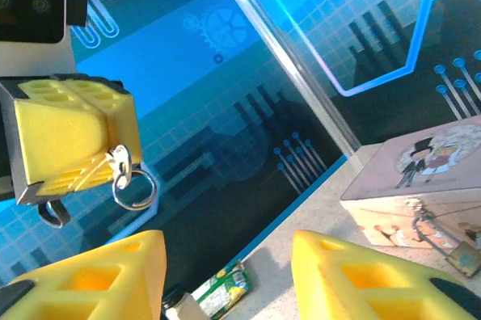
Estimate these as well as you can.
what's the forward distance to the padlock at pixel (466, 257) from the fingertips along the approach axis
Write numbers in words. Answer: One hundred seventy-seven millimetres
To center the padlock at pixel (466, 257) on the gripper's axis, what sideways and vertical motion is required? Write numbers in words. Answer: Right: two hundred sixty-one millimetres, then down: two hundred three millimetres
